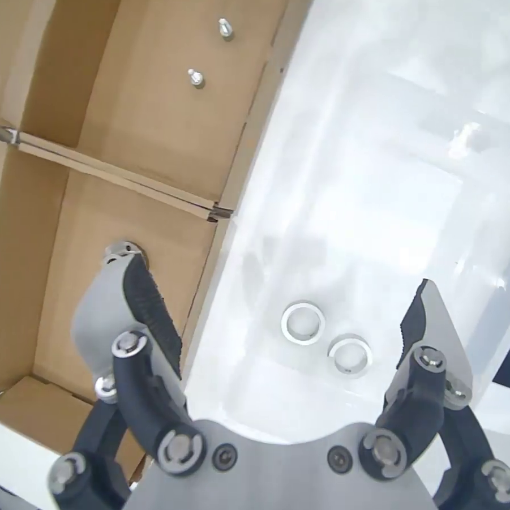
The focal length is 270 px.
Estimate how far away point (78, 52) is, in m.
0.264
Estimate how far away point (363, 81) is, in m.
0.270
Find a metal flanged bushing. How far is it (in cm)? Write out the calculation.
Pixel: (302, 320)
Edge pixels: (282, 315), (323, 329)
Span in pixels = √((323 - 282)² + (329 - 315)²) = 43 px
Actual span ≈ 4.9 cm
Distance = focal length × actual span / span in pixels = 270 × 4.9 / 43 = 30.8 cm
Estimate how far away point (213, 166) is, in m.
0.294
